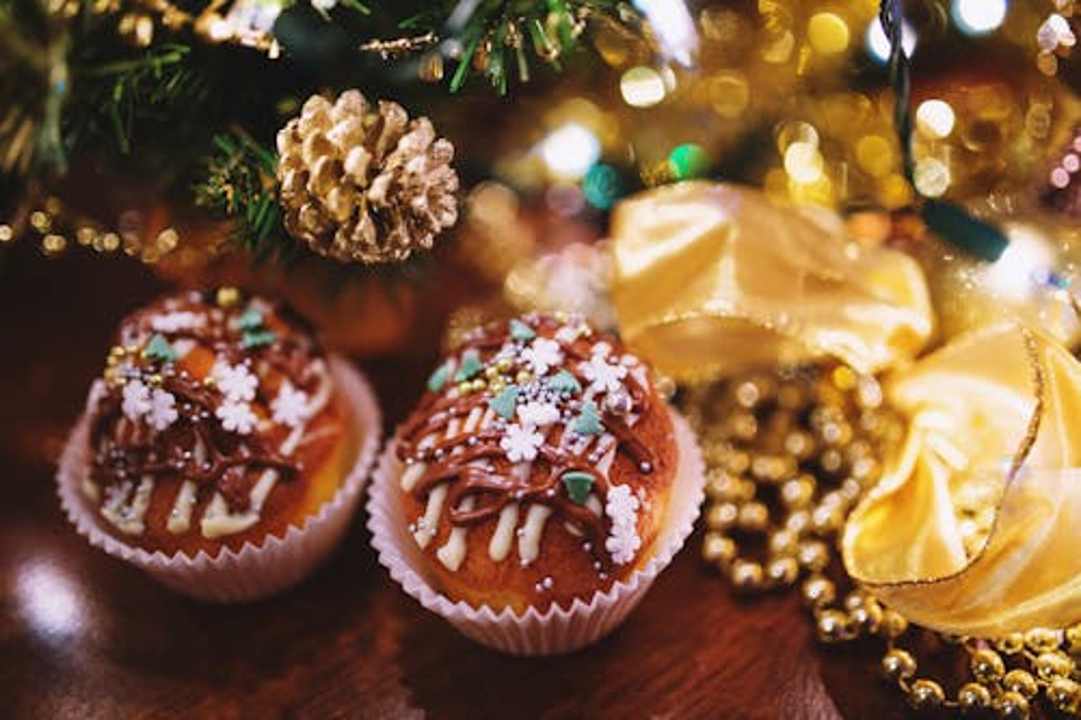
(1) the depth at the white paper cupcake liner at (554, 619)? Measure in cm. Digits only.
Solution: 32.5
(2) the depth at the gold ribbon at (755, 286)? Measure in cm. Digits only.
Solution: 37.5
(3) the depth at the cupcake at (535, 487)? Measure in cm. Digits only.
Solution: 31.8
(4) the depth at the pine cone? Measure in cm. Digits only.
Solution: 31.1
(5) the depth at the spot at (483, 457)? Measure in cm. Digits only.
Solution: 32.4
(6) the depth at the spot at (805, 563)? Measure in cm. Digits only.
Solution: 35.5
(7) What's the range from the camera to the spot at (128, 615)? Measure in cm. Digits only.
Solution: 35.8
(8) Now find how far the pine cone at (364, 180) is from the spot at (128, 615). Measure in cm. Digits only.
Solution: 12.2
